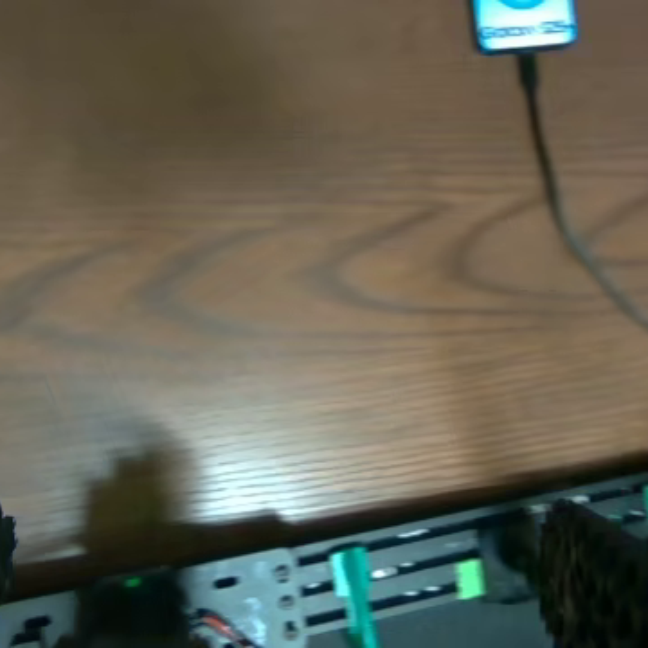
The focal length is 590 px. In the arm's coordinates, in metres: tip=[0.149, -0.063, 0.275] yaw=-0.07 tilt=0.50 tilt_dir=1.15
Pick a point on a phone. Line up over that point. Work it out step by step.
Phone: at (530, 29)
Going straight down, the gripper lands at: (194, 379)
Gap right in the picture ≈ 0.226 m
Gap up in the picture ≈ 0.244 m
Picture right, in the arm's axes = (cos(yaw), sin(yaw)) = (cos(-0.07), sin(-0.07)) = (0.998, -0.070)
Picture up, in the arm's axes = (-sin(yaw), cos(yaw)) = (0.070, 0.998)
Move = gap right × picture right + gap up × picture up = 0.226 × (0.998, -0.070) + 0.244 × (0.070, 0.998) = (0.243, 0.228) m
Target = tip + move = (0.149, -0.063) + (0.243, 0.228) = (0.392, 0.165) m
Length of the move = √(0.243² + 0.228²) = 0.333 m
Lined up to begin with (within 0.02 m)? 0.333 ≥ 0.02, so no
